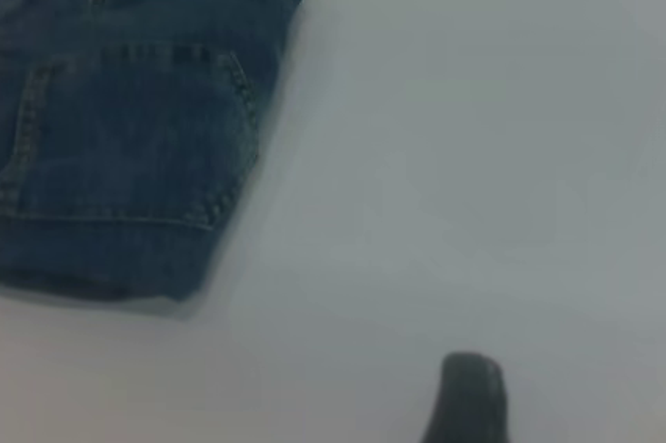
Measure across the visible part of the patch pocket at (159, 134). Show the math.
True span ≈ 12.4 cm
Edges: (16, 126), (255, 140)
Apparent span = √((255 - 16)² + (140 - 126)²) = 239 px
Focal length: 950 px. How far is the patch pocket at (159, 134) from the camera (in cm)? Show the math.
Depth = focal length × true span / apparent span = 950 × 12.4 / 239 = 49.3 cm
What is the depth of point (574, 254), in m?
0.52
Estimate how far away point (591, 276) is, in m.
0.51
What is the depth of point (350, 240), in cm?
51.5
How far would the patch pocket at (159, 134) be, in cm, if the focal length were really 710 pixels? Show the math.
Depth = focal length × true span / apparent span = 710 × 12.4 / 239 = 36.8 cm
